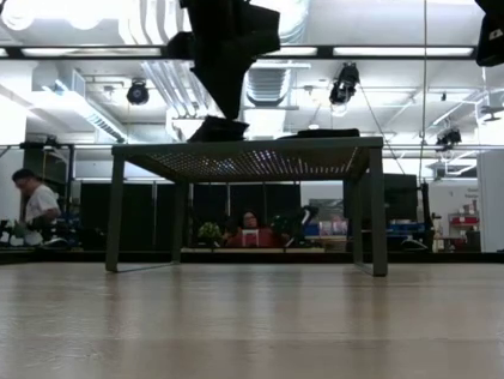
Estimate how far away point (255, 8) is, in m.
0.464
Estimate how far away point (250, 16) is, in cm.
46.0
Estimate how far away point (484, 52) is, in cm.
46.5
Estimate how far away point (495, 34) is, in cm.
44.9
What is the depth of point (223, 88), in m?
0.474
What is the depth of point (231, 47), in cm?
39.7
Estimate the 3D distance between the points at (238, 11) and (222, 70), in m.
0.068
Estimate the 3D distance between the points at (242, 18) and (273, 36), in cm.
6.9
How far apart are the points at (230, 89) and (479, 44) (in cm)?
30.2
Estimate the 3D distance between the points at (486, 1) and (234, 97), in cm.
28.0
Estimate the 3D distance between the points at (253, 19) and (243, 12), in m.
0.018
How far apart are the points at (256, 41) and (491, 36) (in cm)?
28.0
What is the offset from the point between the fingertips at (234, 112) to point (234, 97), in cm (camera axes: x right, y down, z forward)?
0.1, -1.4, -2.0
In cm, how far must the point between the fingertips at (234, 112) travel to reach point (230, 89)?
3.6
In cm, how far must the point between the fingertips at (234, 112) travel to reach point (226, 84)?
4.4
